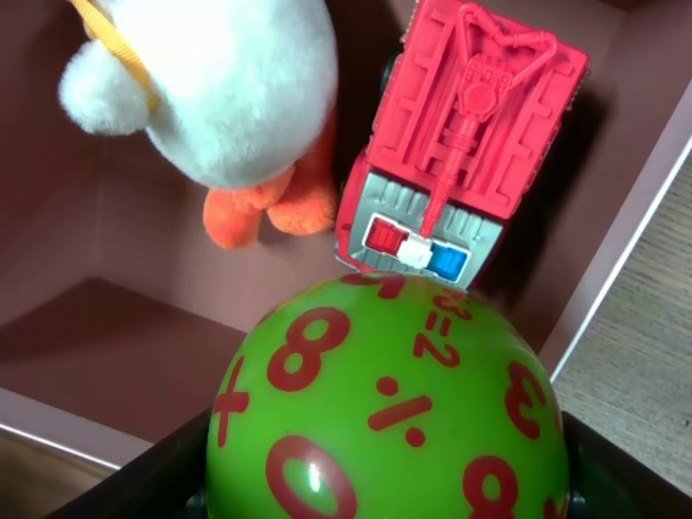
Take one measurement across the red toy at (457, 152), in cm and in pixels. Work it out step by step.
True span ≈ 4.5 cm
Edge pixels: (375, 119), (531, 182)
Span in the image = √((531 − 375)² + (182 − 119)²) = 168 px
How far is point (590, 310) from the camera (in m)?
0.115
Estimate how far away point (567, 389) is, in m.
0.227
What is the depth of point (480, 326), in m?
0.079
